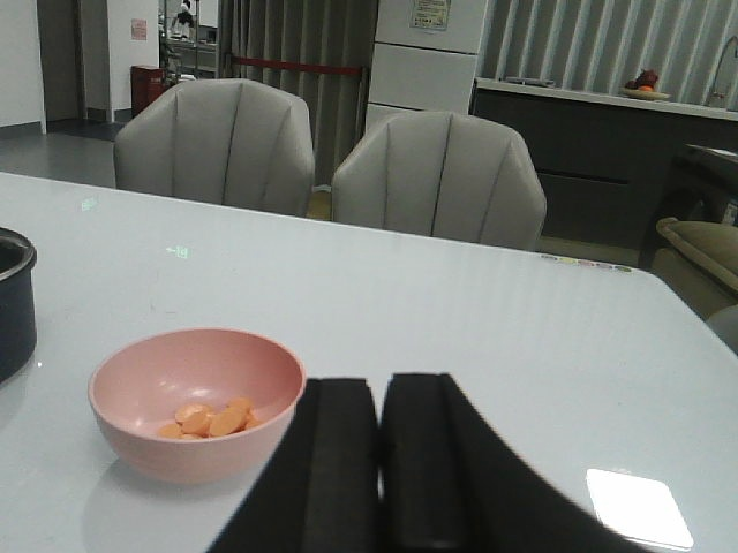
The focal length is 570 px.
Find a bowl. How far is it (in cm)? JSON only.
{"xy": [159, 373], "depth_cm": 40.8}
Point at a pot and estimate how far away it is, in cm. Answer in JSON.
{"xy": [19, 290], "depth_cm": 42.1}
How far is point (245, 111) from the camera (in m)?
1.396
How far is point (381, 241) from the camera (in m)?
0.868
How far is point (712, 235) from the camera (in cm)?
142.9
